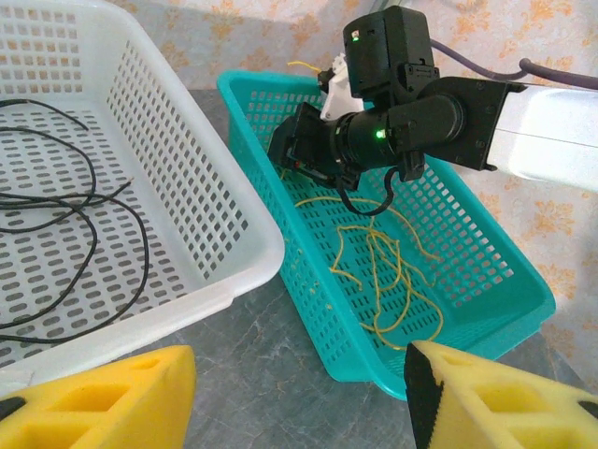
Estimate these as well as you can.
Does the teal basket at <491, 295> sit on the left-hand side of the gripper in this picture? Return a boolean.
false
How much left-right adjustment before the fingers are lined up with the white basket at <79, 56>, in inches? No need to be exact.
It comes to 9 in left.
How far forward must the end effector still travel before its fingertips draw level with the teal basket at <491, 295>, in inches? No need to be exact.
About 11 in, forward only.
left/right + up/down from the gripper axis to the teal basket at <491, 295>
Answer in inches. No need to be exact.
Move the gripper 9 in right and 7 in down.
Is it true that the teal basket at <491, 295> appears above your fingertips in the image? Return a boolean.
True.
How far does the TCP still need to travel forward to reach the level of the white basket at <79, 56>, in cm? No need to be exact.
Still 35 cm.
